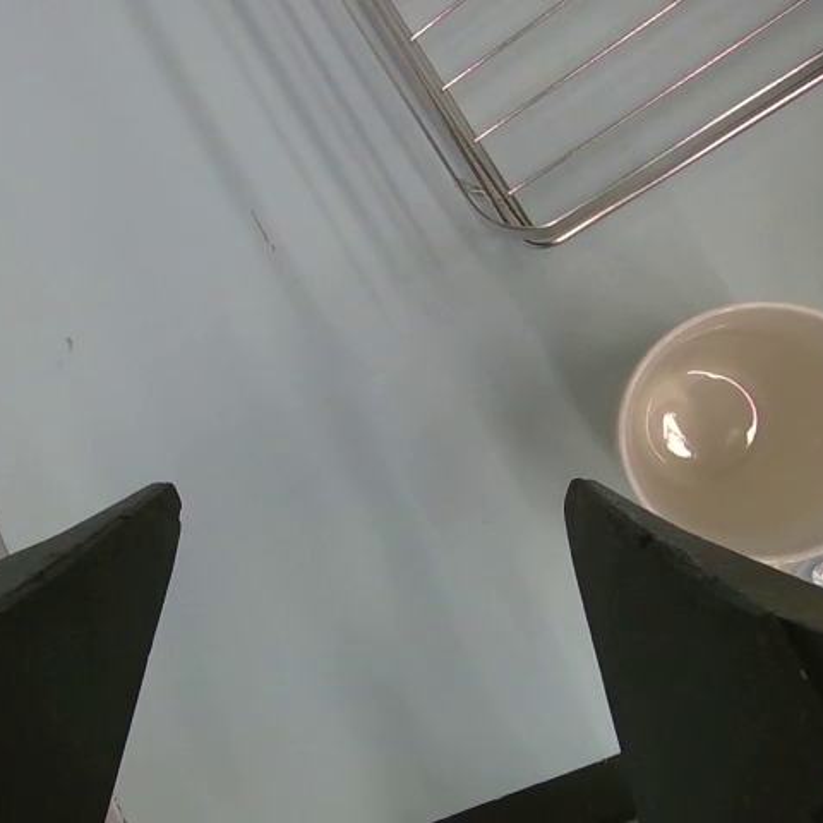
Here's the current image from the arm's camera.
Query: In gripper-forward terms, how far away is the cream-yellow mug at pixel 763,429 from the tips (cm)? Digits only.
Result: 8.5
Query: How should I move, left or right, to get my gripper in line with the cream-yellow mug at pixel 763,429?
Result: right
